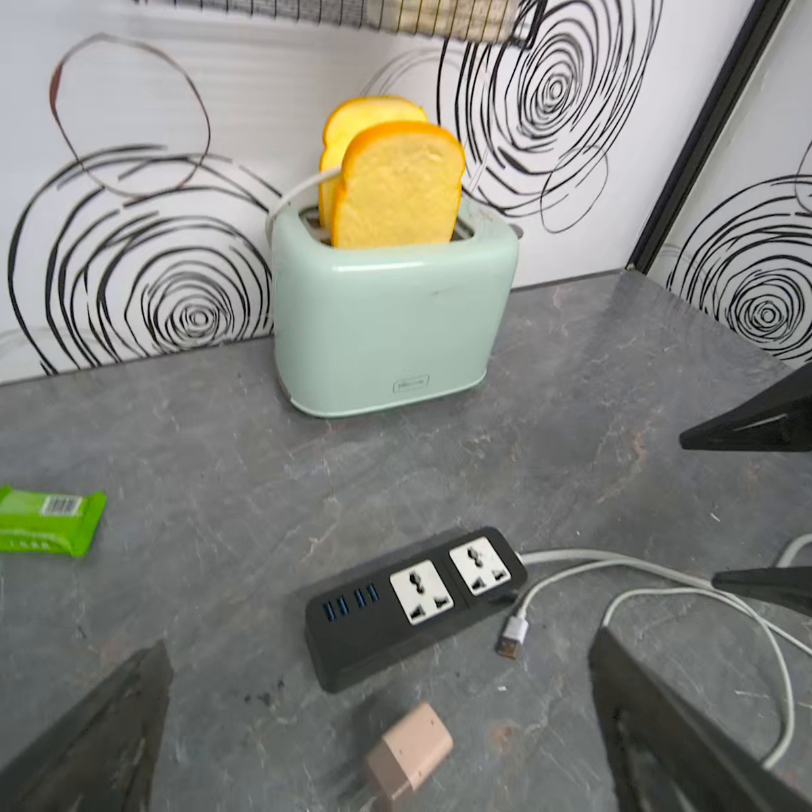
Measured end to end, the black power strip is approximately 16.1 cm.
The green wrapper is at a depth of 33.2 cm.
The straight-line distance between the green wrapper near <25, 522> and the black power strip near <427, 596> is 29.5 cm.
